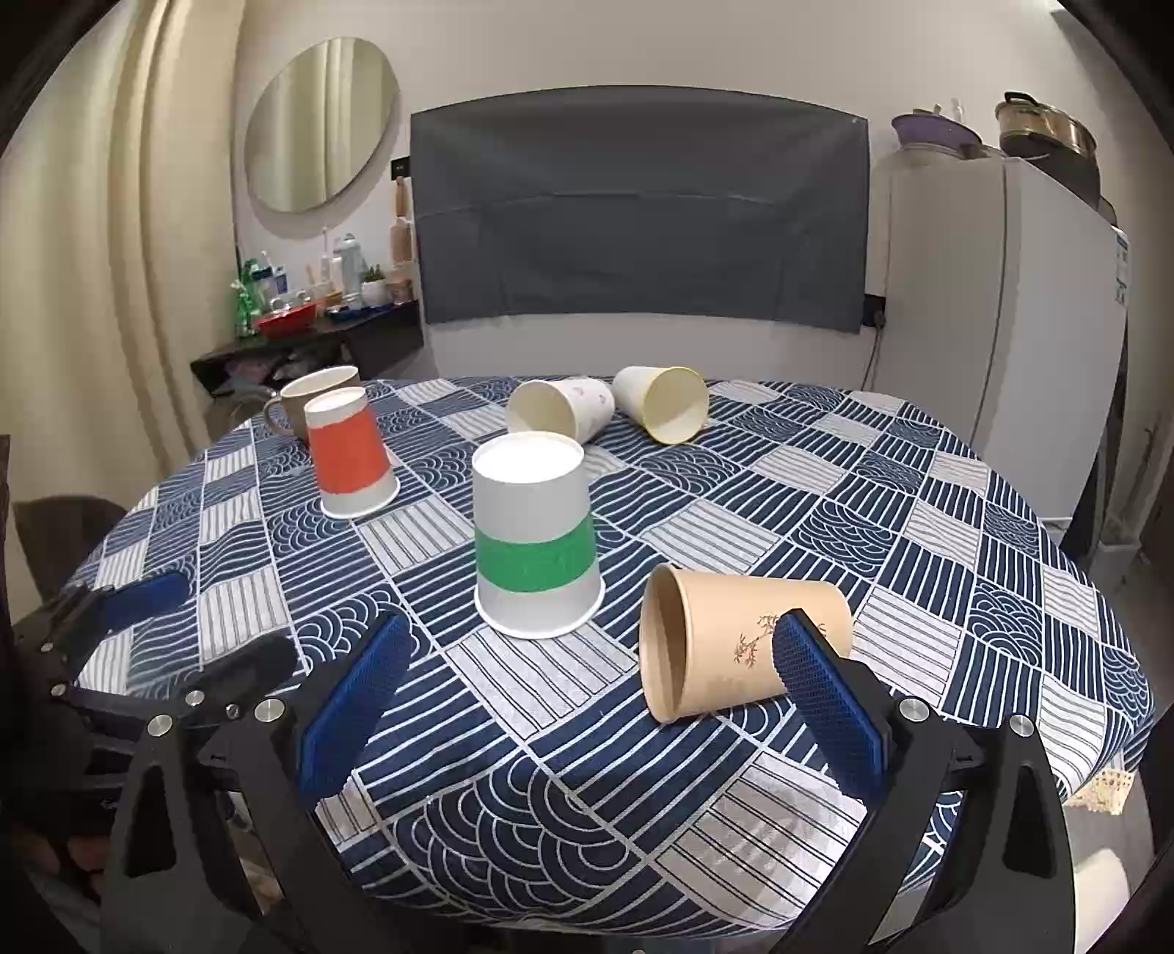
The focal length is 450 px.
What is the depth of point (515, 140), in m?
0.847
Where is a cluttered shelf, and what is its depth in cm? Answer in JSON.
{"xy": [309, 323], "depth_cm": 92.9}
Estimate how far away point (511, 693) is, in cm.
20.0
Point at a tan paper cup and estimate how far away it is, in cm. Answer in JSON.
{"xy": [734, 639], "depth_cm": 15.7}
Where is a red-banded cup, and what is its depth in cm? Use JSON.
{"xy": [349, 459], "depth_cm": 31.3}
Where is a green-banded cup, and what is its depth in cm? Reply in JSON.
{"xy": [533, 536], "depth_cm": 20.4}
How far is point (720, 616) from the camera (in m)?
0.159
